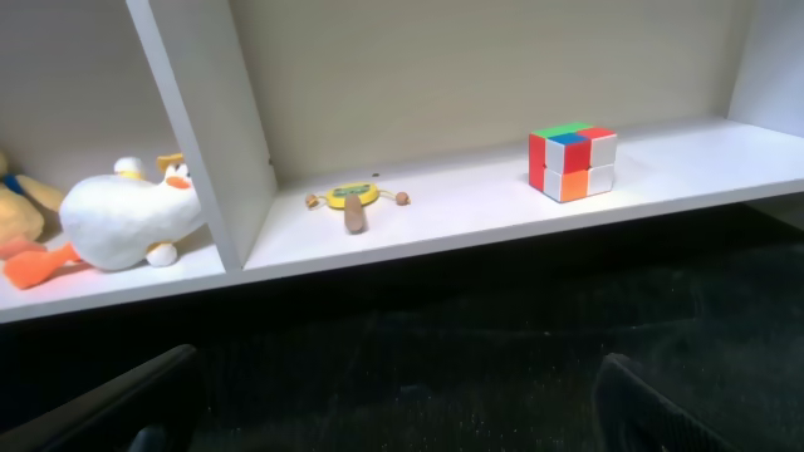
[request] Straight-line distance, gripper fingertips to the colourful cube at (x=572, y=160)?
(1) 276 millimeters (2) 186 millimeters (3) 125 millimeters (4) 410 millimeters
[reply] 1
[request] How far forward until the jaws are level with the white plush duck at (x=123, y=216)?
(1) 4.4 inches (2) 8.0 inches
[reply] 2
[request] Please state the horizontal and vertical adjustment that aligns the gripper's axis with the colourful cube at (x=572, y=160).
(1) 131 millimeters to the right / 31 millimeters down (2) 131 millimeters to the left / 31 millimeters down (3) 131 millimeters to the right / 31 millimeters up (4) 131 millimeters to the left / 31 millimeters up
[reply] 1
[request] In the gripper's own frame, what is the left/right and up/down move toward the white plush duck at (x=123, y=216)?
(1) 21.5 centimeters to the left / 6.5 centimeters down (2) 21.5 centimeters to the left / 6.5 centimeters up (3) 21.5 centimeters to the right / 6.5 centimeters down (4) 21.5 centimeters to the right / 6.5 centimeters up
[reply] 1
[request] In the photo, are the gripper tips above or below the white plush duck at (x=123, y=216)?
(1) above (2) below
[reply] 2
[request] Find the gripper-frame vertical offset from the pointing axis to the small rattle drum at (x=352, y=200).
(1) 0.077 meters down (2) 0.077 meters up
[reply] 1
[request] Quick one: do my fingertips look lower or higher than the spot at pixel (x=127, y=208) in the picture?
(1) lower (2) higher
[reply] 1
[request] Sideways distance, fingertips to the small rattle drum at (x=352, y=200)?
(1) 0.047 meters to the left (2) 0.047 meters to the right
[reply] 1
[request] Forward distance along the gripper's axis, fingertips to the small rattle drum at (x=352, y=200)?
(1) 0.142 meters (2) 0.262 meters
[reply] 2
